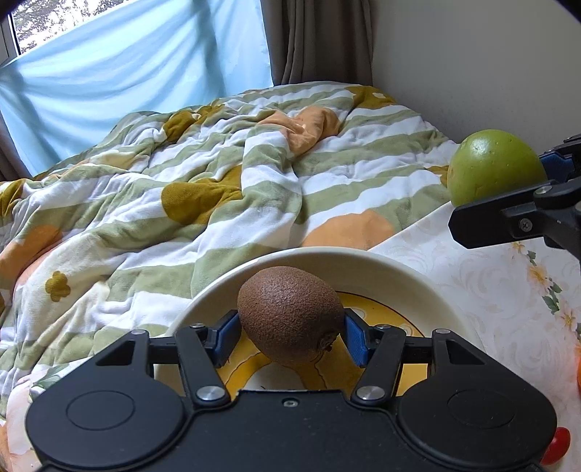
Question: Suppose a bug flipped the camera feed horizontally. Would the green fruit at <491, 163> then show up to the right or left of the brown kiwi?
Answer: left

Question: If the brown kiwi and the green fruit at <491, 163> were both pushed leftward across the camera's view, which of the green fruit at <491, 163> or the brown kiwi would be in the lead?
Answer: the brown kiwi

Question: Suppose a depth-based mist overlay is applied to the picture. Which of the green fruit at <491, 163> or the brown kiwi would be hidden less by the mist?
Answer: the green fruit

